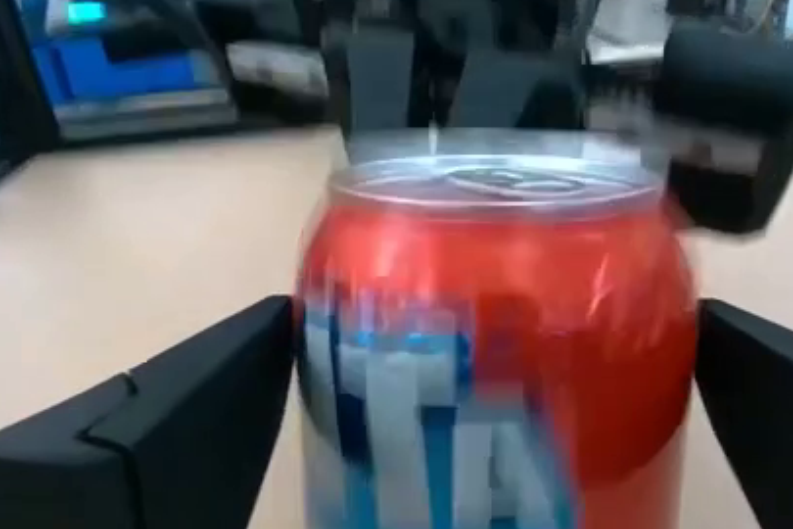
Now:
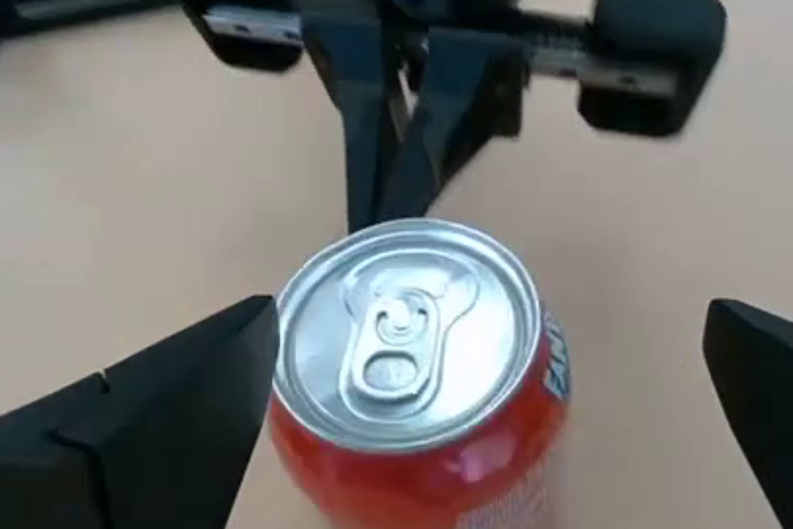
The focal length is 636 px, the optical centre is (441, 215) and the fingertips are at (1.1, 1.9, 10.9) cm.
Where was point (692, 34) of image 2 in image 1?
[789, 72]
